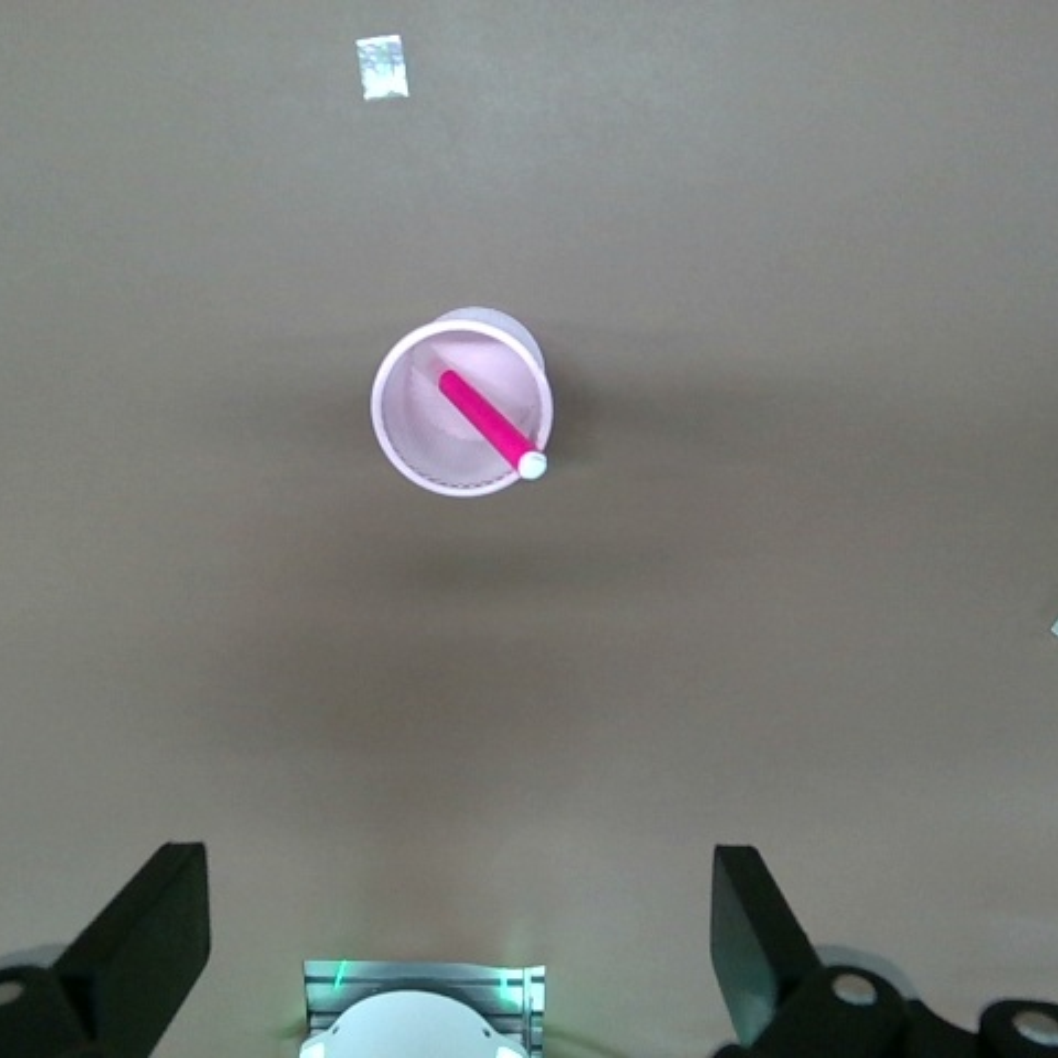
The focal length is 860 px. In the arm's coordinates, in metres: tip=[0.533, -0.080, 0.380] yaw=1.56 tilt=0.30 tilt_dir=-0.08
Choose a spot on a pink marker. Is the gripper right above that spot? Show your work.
Pink marker: at (514, 446)
Going straight down, the gripper lands at: (509, 435)
Error right in the image: about 0.003 m
Error up in the image: about -0.004 m
Image right, in the arm's axes = (cos(yaw), sin(yaw)) = (cos(1.56), sin(1.56)) = (0.011, 1.000)
Image up, in the arm's axes = (-sin(yaw), cos(yaw)) = (-1.000, 0.011)
Move = error right * image right + error up * image up = 0.003 * (0.011, 1.000) + (-0.004) * (-1.000, 0.011) = (0.004, 0.003) m
Goal = tip + move = (0.533, -0.080) + (0.004, 0.003) = (0.537, -0.077) m
Distance to move = sqrt(0.004^2 + 0.003^2) = 0.005 m
Lined up (within 0.02 m)? 0.005 < 0.02, so yes
